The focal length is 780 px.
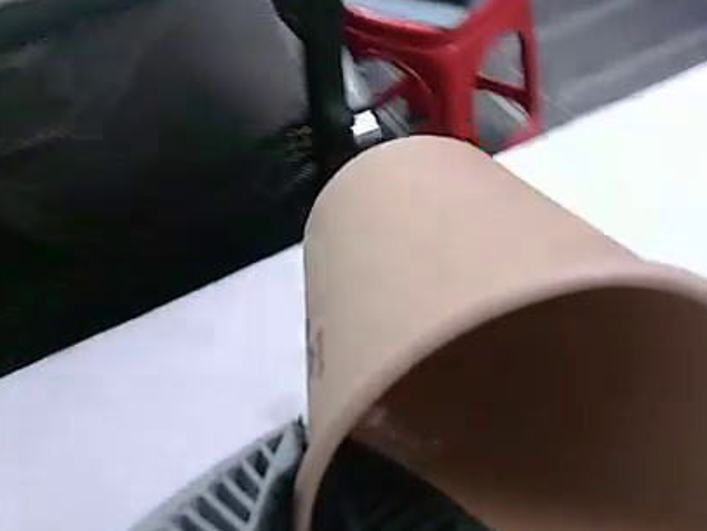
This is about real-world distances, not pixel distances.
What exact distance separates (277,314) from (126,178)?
0.290 m

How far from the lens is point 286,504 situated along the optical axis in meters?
0.115

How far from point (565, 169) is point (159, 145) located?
36.4 cm

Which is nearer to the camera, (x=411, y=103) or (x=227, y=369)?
(x=227, y=369)

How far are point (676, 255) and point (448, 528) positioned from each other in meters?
0.434

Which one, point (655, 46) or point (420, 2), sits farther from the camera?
point (655, 46)

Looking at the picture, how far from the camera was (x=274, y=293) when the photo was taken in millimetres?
536

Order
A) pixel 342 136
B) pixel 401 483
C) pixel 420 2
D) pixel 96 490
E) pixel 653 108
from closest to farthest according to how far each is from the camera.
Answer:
pixel 401 483, pixel 96 490, pixel 653 108, pixel 342 136, pixel 420 2

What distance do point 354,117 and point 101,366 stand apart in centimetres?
42.1

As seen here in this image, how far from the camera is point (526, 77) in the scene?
168.5cm

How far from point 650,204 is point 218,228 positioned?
0.454 m

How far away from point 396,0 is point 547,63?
76.2 cm

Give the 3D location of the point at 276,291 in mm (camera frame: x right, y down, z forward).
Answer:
(-53, 18, 537)

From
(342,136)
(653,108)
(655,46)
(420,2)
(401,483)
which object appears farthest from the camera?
(655,46)

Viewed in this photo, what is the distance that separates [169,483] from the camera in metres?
0.446

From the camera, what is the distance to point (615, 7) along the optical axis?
2181 mm

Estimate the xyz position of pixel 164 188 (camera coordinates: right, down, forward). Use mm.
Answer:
(-183, -74, 765)

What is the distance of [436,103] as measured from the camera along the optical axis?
4.802 ft

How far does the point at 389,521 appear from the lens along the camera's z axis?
0.358ft

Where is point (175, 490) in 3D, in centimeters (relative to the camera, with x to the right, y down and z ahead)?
(-10.1, 12.7, 44.2)

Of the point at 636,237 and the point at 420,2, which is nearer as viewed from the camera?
the point at 636,237

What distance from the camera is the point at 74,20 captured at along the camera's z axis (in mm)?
511

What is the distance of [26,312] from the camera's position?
82.1cm
